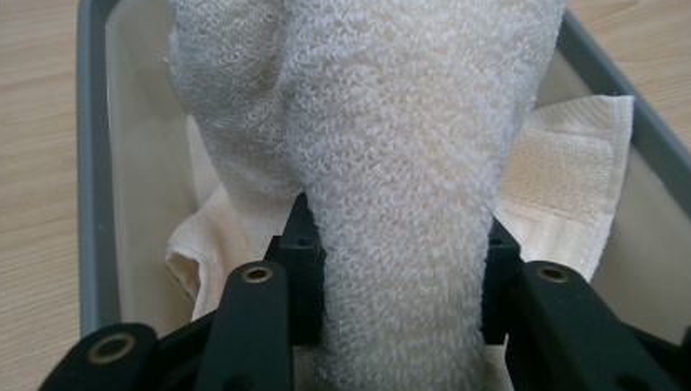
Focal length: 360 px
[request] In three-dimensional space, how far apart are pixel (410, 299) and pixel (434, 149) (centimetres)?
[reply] Just about 3.0cm.
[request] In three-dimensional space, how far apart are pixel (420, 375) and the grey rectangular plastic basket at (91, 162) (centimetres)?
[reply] Just about 11.5cm.
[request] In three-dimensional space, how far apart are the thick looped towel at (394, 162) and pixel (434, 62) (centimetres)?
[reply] Just about 2.1cm.
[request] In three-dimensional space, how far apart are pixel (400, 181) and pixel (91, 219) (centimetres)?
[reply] Just about 9.3cm.
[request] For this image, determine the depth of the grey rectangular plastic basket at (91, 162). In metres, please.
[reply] About 0.115m from the camera.
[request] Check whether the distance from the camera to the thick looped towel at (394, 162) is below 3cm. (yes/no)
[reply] No.
